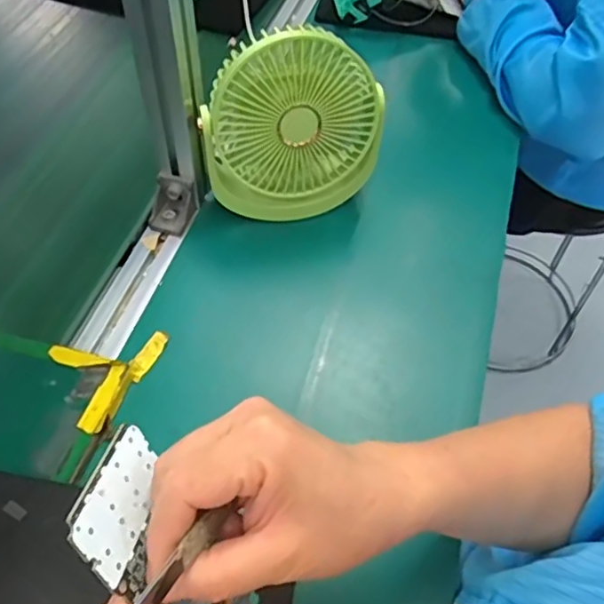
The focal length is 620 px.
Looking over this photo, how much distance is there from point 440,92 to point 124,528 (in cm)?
70.4

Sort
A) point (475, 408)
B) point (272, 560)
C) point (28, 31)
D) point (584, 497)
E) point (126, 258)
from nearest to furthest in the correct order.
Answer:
point (272, 560), point (584, 497), point (475, 408), point (126, 258), point (28, 31)

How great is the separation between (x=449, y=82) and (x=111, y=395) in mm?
576

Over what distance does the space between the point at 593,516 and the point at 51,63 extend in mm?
876

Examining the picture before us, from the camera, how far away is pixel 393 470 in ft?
0.97

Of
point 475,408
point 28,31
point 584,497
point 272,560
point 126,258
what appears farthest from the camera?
point 28,31

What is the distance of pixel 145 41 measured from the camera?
483mm

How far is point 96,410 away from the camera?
466 millimetres

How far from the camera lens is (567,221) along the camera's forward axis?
3.330ft

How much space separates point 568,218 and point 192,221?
669mm

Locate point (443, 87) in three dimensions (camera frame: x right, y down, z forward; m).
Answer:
(0.181, -0.275, 0.797)

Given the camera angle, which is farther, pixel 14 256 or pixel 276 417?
pixel 14 256

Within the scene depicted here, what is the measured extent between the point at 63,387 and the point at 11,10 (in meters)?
0.67

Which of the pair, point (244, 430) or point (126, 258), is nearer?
point (244, 430)

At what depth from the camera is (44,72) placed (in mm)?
885

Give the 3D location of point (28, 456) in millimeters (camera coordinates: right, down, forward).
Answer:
(-198, 112, 441)

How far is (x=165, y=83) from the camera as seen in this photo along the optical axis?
1.671 ft

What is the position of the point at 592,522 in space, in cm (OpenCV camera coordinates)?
(16.5, 12.5, 35.3)

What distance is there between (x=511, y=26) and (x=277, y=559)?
0.67 m

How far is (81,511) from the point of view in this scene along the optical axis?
9.30 inches

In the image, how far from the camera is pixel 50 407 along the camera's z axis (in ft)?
1.52

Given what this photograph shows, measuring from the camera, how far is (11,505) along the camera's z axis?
16.01 inches

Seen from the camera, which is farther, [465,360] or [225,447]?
[465,360]
